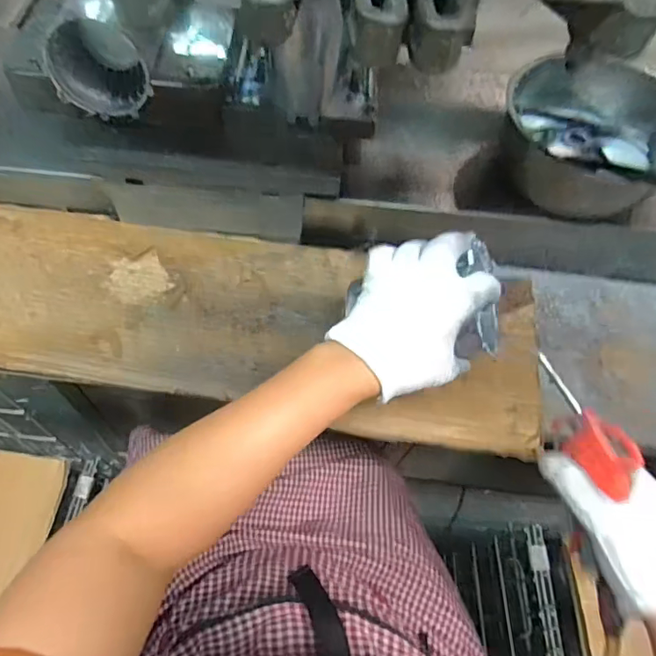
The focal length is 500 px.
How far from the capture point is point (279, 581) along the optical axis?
47.1 cm

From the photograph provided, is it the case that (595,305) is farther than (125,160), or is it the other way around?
(595,305)

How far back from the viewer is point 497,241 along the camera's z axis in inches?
23.69

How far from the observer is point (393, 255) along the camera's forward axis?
0.42m

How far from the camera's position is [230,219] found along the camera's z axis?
561 millimetres

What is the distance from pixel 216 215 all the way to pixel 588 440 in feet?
1.36

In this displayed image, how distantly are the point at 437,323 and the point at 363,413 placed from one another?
0.436ft

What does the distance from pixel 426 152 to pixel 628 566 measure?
45.1 centimetres

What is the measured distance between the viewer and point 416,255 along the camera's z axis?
0.41 m

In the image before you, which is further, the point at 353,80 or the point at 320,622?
the point at 353,80

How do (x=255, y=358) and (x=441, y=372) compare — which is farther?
(x=255, y=358)

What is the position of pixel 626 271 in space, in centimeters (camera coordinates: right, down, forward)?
(33.4, -6.0, 61.1)

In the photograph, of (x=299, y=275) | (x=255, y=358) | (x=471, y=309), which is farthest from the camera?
(x=299, y=275)

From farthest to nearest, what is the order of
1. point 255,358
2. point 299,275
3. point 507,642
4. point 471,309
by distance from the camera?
1. point 507,642
2. point 299,275
3. point 255,358
4. point 471,309

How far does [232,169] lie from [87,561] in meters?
0.40

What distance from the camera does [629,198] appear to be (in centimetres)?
54.7

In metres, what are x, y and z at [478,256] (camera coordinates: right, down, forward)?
(0.130, -0.060, 0.464)

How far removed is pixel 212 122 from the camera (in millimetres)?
520

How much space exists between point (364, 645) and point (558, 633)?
16.61 inches

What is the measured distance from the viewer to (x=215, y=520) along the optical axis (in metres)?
0.32

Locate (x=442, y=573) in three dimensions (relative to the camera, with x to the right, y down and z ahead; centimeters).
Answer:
(12.3, 26.9, 53.7)

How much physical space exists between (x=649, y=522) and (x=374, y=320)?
0.793 ft

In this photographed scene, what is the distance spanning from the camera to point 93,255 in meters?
0.55
